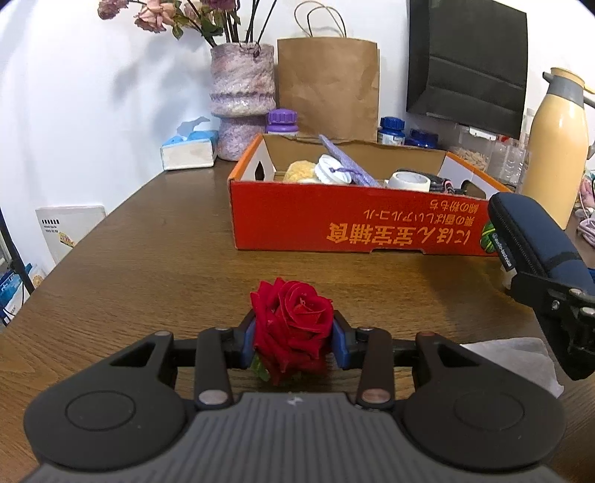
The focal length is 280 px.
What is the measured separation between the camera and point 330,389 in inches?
5.69

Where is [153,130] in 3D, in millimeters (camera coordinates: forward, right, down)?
(593, -361, -298)

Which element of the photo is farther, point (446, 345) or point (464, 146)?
point (464, 146)

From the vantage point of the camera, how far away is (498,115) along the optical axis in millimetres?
415

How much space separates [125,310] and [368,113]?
52.1 centimetres

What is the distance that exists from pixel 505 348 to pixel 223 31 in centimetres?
59.8

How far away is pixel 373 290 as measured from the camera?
0.718 feet

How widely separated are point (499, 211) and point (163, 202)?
387mm

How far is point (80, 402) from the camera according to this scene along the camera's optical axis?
0.044m

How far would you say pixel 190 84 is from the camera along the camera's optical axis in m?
0.534

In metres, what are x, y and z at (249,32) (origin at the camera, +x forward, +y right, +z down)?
(0.377, -0.082, -0.381)

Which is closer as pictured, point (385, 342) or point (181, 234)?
point (385, 342)

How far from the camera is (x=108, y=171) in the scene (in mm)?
652

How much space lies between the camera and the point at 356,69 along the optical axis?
0.446 metres

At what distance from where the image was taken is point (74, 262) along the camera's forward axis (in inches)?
9.14

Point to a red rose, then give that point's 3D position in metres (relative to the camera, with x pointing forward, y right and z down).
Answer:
(294,327), at (0.121, -0.001, 0.035)

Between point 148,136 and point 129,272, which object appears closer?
point 129,272
